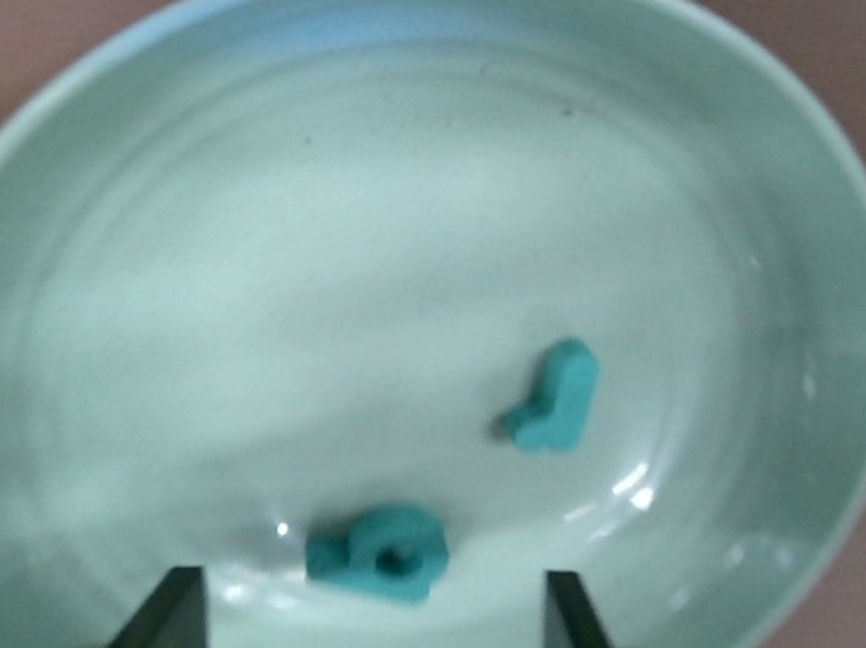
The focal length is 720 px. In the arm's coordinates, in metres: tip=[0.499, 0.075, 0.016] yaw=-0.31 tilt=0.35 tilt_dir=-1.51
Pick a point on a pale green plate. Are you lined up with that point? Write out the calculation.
Pale green plate: pixel (32, 187)
Spot straight below the gripper: (376, 571)
Error right in the picture: about -0.052 m
Error up in the picture: about 0.098 m
Picture right, in the arm's axes = (cos(yaw), sin(yaw)) = (cos(-0.31), sin(-0.31)) = (0.952, -0.305)
Picture up, in the arm's axes = (-sin(yaw), cos(yaw)) = (0.305, 0.952)
Move = error right * picture right + error up * picture up = -0.052 * (0.952, -0.305) + 0.098 * (0.305, 0.952) = (-0.020, 0.109) m
New position = tip + move = (0.499, 0.075) + (-0.020, 0.109) = (0.479, 0.184) m
Distance to move = sqrt((-0.020)^2 + 0.109^2) = 0.111 m
Lined up (within 0.02 m)? 0.111 >= 0.02, so no
